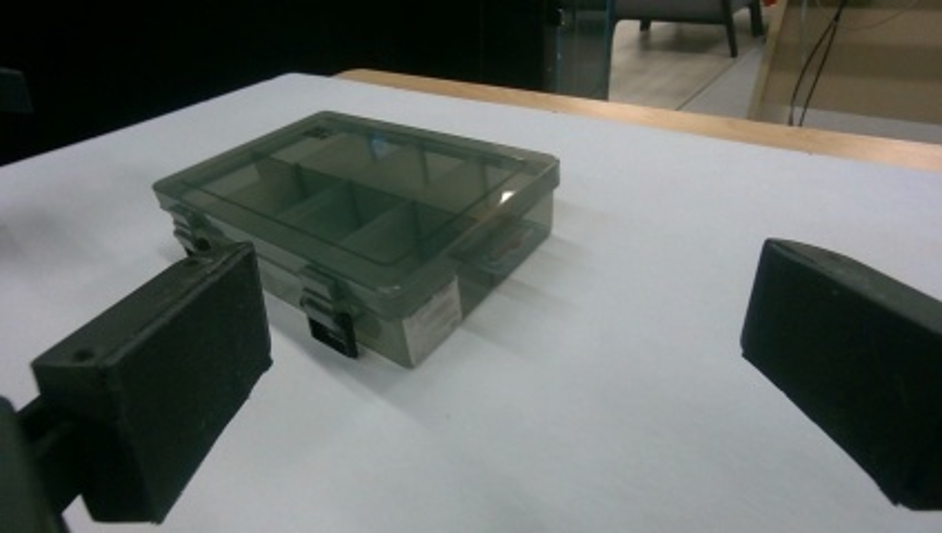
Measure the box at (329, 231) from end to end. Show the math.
True size ≈ 21.0 cm
Edge pixels: (156, 198), (516, 268)
Apparent size = √((516 - 156)² + (268 - 198)²) = 367 px
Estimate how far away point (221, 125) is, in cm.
49.6
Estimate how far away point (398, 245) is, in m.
0.210
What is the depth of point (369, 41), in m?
1.297
